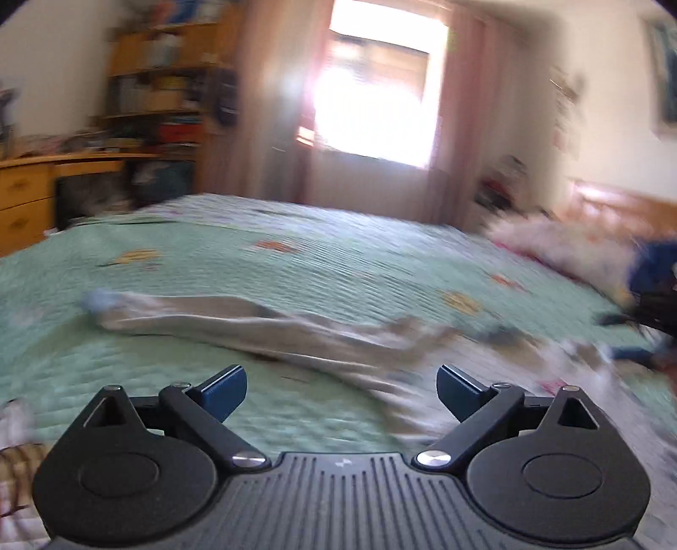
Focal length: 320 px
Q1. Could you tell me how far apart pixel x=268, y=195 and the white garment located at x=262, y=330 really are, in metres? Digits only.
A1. 2.113

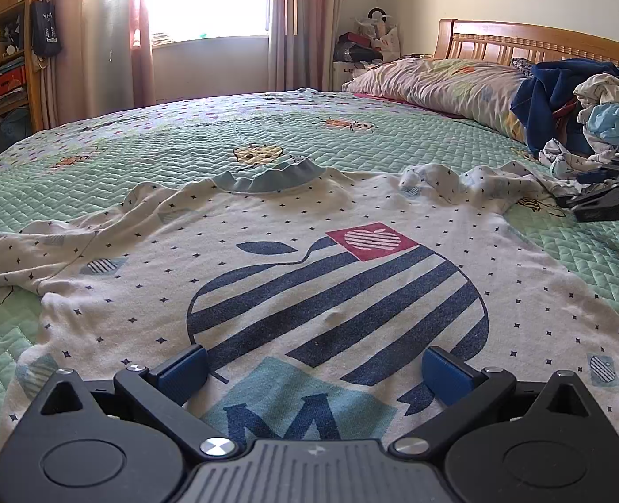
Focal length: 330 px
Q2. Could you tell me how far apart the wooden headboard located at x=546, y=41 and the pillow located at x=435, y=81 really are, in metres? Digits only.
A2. 0.644

